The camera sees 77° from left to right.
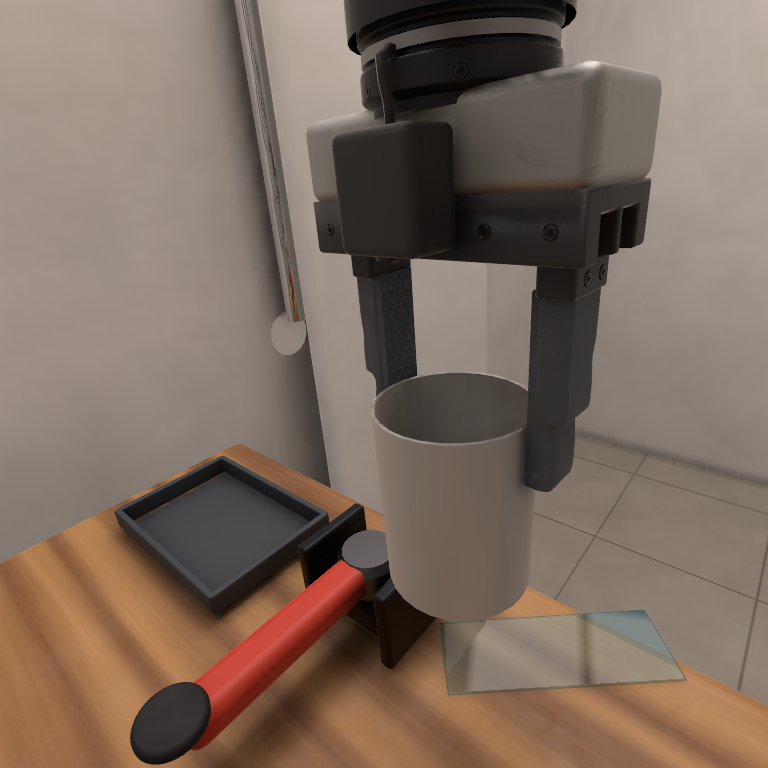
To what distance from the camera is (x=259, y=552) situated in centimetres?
40.3

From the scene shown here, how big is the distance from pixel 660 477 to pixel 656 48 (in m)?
1.372

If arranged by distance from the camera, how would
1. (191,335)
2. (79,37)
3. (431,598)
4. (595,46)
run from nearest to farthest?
(431,598) → (79,37) → (191,335) → (595,46)

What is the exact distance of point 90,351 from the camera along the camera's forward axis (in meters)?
0.626

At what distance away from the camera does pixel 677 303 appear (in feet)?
5.321

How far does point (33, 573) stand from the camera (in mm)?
409

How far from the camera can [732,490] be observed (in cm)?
161.9

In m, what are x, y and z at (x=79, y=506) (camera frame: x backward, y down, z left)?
(-0.655, 0.167, 0.415)

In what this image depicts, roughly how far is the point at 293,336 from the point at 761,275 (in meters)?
1.445

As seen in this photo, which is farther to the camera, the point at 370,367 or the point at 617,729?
the point at 617,729

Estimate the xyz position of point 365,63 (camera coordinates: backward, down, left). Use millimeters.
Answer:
(-147, -98, 6)

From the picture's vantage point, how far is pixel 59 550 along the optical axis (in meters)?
0.433

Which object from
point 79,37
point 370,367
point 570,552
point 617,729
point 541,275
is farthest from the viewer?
point 570,552

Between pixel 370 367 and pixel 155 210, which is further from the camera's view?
pixel 155 210

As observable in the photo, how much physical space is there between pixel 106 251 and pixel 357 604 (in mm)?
549

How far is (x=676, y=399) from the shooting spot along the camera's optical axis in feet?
5.679

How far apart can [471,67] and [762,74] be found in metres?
1.712

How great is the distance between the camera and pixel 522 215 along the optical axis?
133 millimetres

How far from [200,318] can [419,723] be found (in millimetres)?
621

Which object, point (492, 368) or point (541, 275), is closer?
point (541, 275)

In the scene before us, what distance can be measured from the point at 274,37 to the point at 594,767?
30.95 inches

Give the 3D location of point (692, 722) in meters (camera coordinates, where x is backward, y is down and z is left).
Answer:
(-0.261, 0.184, -0.168)

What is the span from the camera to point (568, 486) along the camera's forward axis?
171.1 cm
